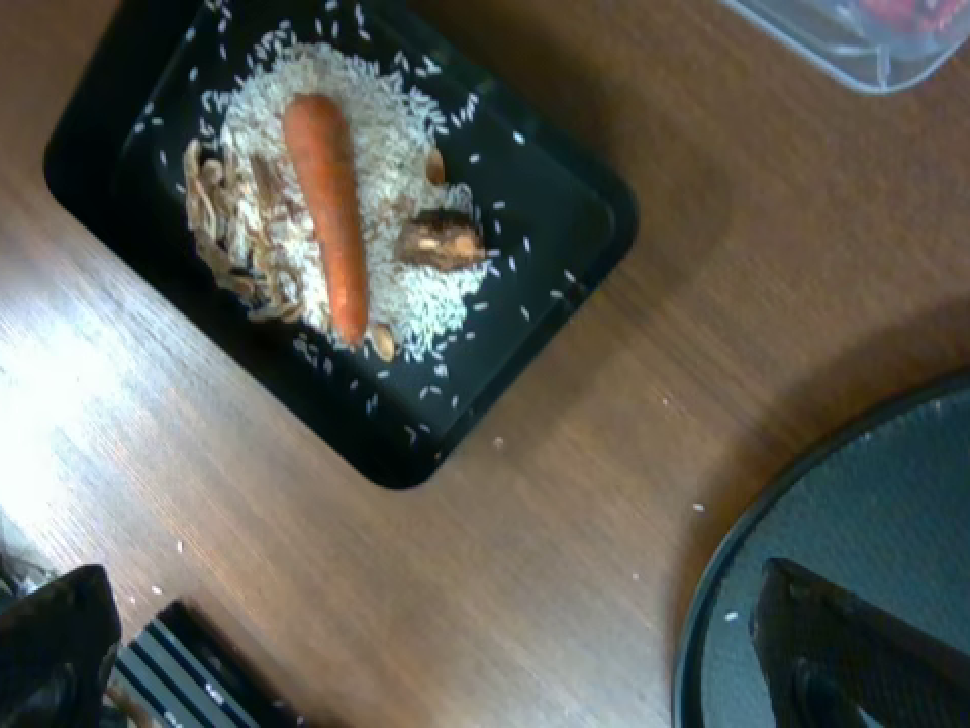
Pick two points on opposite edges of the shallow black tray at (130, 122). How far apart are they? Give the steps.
Real span ≈ 19.6 cm
Edges: (201, 326), (448, 45)
Apparent span = √((448 - 201)² + (326 - 45)²) = 374 px
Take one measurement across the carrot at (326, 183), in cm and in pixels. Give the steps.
Real span ≈ 12.5 cm
Edges: (309, 95), (358, 343)
Apparent span = √((358 - 309)² + (343 - 95)²) = 253 px
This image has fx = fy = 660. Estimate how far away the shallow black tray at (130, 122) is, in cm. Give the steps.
Distance from the camera = focal length · real span / apparent span = 660 · 19.6 / 374 = 34.6 cm
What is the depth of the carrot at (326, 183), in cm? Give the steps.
Distance from the camera = focal length · real span / apparent span = 660 · 12.5 / 253 = 32.6 cm
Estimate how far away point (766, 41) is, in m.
0.293
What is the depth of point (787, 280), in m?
0.307
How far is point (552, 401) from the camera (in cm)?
34.4
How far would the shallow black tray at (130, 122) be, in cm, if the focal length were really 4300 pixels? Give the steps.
Distance from the camera = focal length · real span / apparent span = 4300 · 19.6 / 374 = 225.3 cm
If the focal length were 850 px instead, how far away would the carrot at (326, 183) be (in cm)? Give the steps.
Distance from the camera = focal length · real span / apparent span = 850 · 12.5 / 253 = 42.0 cm
